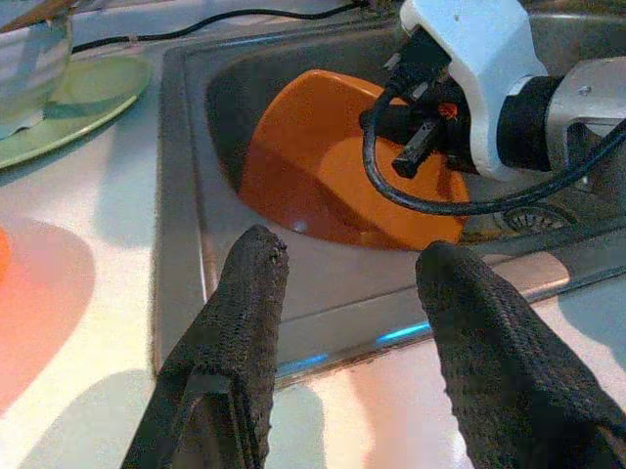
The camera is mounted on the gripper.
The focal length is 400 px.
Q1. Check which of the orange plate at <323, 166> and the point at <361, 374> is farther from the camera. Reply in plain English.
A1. I think the orange plate at <323, 166>.

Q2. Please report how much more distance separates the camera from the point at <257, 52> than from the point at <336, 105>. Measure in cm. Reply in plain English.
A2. It's 13 cm farther away.

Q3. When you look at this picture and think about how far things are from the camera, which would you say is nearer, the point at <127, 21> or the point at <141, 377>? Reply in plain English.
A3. It's the point at <141, 377>.

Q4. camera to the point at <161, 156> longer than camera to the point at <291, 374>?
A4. yes

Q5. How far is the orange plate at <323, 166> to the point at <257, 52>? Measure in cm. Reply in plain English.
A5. Somewhere around 19 cm.

